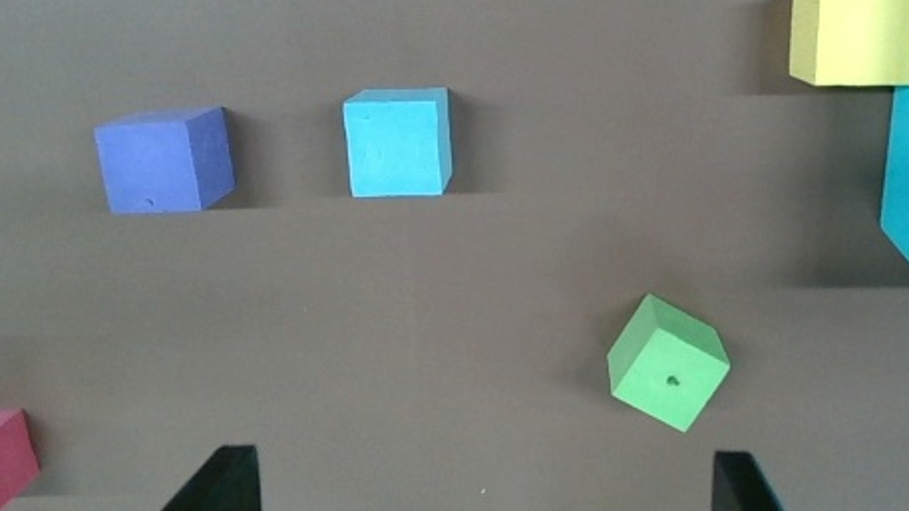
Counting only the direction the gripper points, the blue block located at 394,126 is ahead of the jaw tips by 333 mm.
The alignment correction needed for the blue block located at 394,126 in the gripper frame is 80 mm to the left and 61 mm up.
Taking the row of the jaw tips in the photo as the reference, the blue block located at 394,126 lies above it.
